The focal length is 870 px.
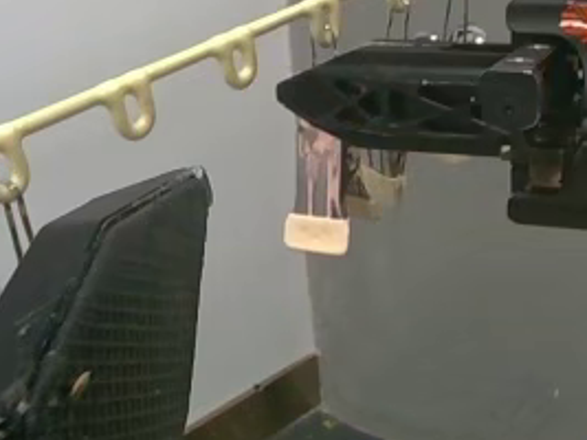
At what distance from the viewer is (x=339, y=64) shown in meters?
0.222

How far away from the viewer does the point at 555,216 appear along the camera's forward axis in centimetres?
21.4

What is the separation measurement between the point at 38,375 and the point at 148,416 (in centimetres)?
1.8

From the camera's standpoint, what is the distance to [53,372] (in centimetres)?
6.9

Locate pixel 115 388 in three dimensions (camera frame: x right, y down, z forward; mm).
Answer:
(-15, 14, 78)

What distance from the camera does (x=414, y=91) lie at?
0.207m

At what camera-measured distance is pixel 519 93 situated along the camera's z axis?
0.596 feet

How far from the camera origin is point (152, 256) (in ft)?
0.301

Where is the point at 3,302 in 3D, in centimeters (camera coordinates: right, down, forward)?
(-2.4, 0.7, 7.8)

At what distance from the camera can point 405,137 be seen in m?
0.217

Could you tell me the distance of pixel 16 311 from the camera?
0.076 meters

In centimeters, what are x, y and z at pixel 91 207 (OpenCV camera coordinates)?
(-2.1, -0.1, 9.4)

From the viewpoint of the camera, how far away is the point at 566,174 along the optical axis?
20.5 centimetres
